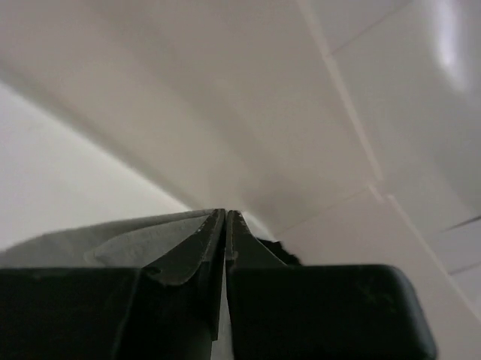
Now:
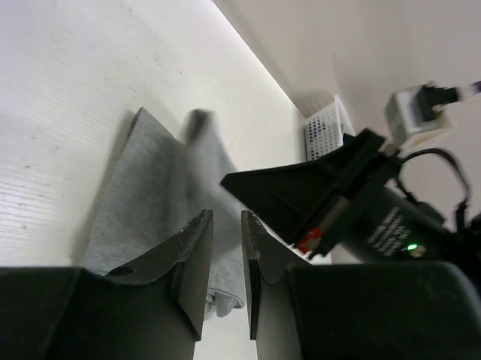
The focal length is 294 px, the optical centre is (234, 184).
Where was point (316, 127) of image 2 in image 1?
hidden
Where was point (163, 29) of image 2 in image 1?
[96, 188]
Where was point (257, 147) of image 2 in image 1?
hidden
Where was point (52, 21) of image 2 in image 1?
[14, 200]
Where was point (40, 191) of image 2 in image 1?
out of view
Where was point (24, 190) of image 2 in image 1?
out of view
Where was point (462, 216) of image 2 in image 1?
moved
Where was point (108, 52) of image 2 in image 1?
[51, 212]
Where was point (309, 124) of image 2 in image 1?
hidden
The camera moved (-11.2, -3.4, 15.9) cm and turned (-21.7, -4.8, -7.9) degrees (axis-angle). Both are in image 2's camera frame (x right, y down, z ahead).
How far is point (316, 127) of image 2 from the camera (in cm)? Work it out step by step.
Same point in image 1: hidden, so can't triangulate
Depth by eye ≈ 79.0 cm
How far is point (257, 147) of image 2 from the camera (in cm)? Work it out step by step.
Same point in image 1: hidden, so can't triangulate
Depth by eye ≈ 55.5 cm
